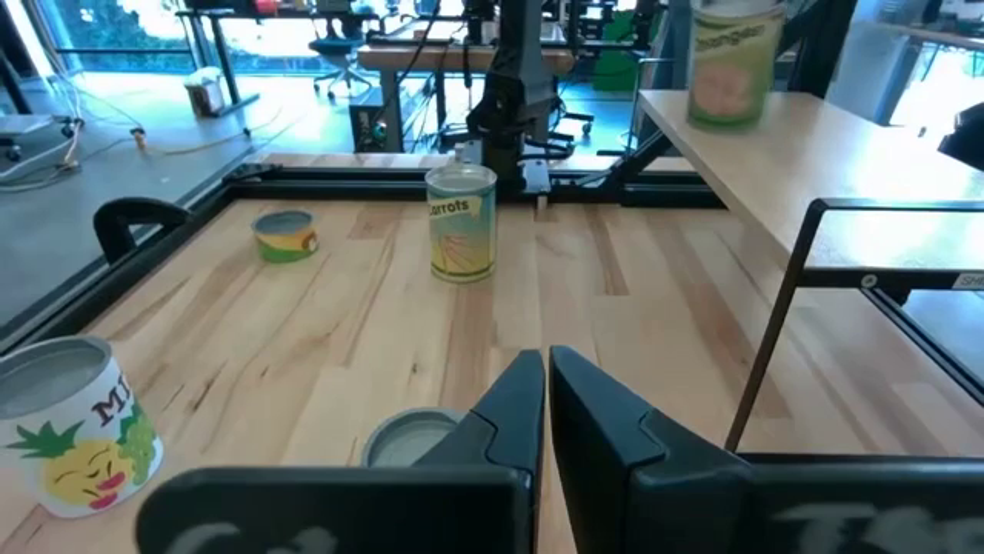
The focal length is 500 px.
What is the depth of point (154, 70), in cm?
420.5
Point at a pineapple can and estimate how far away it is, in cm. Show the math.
Position in the image: (80, 440)
Edges: (27, 348), (111, 507)
Size in pixels = √((111 - 27)² + (507 - 348)²) = 180 px
Physical size ≈ 10.3 cm
Depth = focal length · physical size / size in pixels = 500 · 10.3 / 180 = 28.6 cm
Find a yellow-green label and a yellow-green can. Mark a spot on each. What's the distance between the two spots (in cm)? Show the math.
Yellow-green label: pixel (735, 40), depth ≈ 39.8 cm
Yellow-green can: pixel (458, 182), depth ≈ 46.1 cm
Gap in the image plane ≈ 24.9 cm
Depth gap = 46.1 - 39.8 = 6.3 cm
Straight-line distance = √(gap in the image plane² + depth gap²) = √(24.9² + 6.3²) = 25.7 cm
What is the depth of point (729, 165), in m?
0.36
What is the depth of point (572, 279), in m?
0.50
